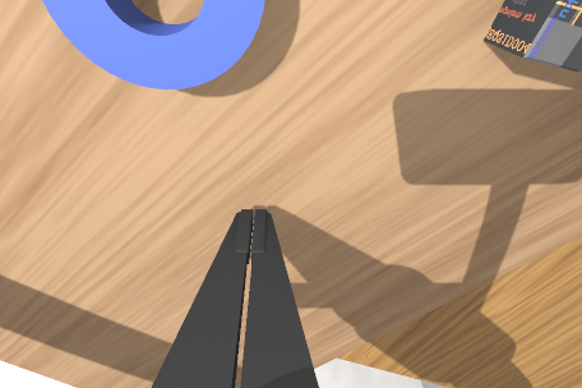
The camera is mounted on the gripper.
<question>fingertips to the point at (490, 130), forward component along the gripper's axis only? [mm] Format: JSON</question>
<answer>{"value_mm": 13}</answer>
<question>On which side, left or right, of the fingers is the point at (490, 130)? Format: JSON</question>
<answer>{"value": "right"}</answer>
